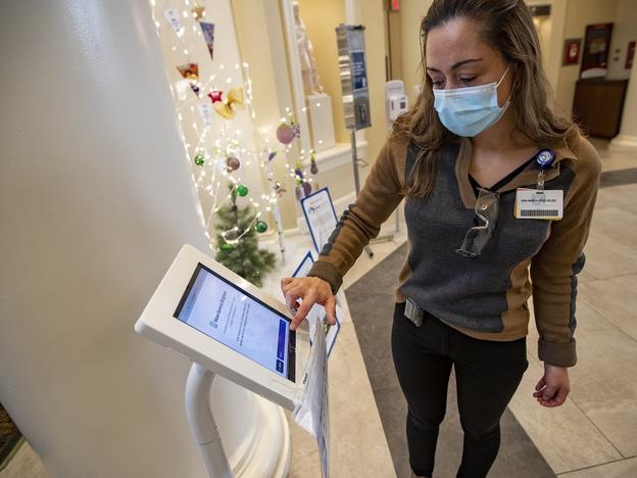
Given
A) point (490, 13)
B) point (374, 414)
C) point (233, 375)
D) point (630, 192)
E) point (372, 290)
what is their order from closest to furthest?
point (233, 375)
point (490, 13)
point (374, 414)
point (372, 290)
point (630, 192)

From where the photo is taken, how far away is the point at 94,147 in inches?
33.1

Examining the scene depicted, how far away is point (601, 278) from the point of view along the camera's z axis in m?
2.66

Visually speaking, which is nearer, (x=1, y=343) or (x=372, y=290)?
(x=1, y=343)

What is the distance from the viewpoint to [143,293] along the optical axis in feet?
3.18

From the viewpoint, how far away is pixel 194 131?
3028 mm

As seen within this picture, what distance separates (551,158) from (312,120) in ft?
11.3

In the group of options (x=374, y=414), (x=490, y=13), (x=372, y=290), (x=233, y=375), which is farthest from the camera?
(x=372, y=290)

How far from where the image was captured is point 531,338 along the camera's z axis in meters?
2.20

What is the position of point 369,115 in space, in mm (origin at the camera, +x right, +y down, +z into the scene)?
(442, -1069, 3309)

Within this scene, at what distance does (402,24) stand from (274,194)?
10.4ft

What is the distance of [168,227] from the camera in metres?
1.03

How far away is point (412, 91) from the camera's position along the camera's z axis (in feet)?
16.8

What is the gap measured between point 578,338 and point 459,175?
6.00 ft

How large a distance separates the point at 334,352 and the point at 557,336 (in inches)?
58.7

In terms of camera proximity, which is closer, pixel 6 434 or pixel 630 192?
pixel 6 434

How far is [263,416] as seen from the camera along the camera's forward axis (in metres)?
1.51

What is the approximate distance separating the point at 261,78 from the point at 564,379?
3103 millimetres

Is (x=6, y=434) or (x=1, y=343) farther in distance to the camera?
(x=6, y=434)

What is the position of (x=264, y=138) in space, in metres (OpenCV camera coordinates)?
(-0.48, -0.90, 3.44)

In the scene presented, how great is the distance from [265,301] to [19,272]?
514 mm

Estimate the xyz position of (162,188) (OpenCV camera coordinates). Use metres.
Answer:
(-0.40, -0.13, 1.01)

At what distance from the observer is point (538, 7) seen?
6466 millimetres
